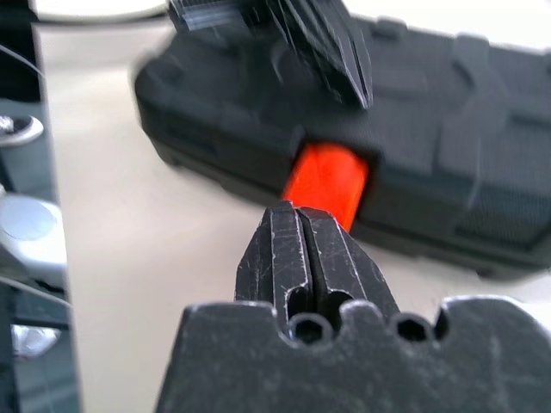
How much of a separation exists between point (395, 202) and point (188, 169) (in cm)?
13.8

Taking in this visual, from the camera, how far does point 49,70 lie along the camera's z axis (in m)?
0.290

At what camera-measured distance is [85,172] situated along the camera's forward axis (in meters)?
0.227

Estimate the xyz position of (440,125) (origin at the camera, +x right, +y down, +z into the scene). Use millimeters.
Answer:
(76, -34, 152)

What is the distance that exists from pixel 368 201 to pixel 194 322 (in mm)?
119

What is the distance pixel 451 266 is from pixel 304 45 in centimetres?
13.5

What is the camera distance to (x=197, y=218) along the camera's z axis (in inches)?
8.16

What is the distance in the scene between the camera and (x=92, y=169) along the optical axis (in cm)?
22.9

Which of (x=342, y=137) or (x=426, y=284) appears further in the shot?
(x=426, y=284)

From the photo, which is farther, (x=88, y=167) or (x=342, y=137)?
(x=88, y=167)

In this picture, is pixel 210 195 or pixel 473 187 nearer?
pixel 473 187

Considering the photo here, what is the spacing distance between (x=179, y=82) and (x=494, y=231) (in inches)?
6.46

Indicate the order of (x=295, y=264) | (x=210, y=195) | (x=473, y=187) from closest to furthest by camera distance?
(x=295, y=264), (x=473, y=187), (x=210, y=195)

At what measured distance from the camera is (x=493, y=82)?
0.169 metres

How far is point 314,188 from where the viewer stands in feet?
0.467

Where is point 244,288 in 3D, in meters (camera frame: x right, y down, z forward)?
(-0.005, 0.017, 0.066)

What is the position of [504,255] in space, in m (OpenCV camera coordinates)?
(0.103, 0.024, 0.147)

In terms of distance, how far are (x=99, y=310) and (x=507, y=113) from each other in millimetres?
224

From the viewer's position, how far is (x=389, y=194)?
14.5 centimetres

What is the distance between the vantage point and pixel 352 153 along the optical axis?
147 millimetres

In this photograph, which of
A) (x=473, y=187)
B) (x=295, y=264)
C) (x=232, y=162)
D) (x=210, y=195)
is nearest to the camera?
(x=295, y=264)

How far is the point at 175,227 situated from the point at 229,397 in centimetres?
17.3

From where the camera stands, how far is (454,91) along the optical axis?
16.5 centimetres
